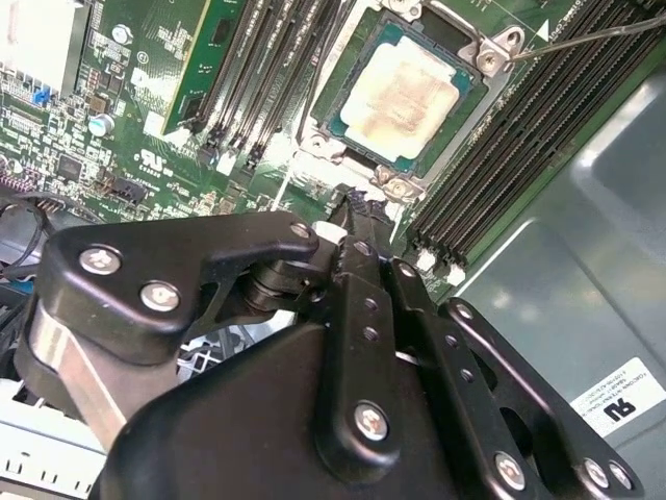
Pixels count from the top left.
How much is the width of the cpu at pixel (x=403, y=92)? Edge to edge, the cpu at pixel (x=403, y=92) spans 4.4 cm.
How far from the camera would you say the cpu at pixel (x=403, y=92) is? Along the camera's viewing axis, the cpu at pixel (x=403, y=92) is 18.2 cm out.
